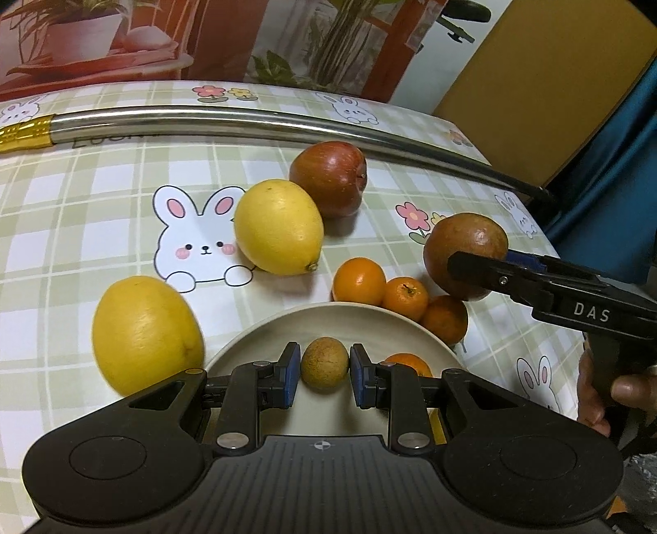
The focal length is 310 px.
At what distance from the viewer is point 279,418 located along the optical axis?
144mm

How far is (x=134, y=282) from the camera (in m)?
0.113

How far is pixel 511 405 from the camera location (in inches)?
2.59

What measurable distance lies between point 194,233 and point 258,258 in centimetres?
5.8

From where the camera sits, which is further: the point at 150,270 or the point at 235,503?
the point at 150,270

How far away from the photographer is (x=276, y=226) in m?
0.162

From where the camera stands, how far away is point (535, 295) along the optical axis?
0.402ft

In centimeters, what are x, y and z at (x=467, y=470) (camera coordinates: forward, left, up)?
(4.5, -2.7, -3.7)

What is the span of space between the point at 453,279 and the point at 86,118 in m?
0.319

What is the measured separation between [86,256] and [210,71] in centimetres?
50.2

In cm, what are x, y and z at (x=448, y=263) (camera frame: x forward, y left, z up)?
(17.5, -7.4, 0.7)

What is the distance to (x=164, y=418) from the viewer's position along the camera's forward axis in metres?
0.063

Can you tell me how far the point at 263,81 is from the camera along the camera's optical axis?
534 mm

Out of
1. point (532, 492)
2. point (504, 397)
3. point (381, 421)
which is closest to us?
point (532, 492)

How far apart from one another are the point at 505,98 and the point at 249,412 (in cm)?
70.7

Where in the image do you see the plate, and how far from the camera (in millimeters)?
[263,332], 148 millimeters

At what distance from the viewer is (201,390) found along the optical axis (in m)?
0.090

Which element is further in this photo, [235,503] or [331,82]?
[331,82]
